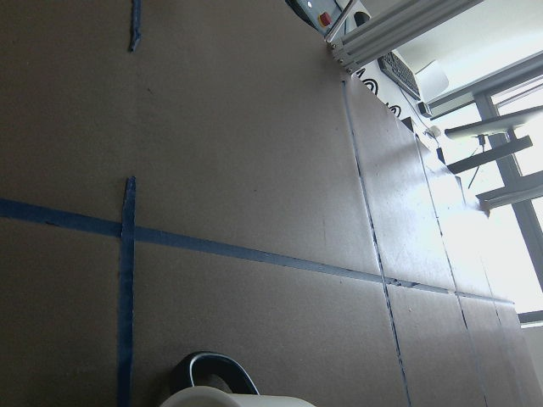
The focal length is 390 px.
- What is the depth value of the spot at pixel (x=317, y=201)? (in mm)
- 472 mm.
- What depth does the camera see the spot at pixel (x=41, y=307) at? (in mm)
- 199 mm.
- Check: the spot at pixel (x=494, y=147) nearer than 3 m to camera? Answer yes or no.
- Yes.
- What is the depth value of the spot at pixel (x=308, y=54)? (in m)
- 0.59 m.
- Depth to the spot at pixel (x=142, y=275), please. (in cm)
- 25 cm.
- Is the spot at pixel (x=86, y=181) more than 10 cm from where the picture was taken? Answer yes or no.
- Yes.
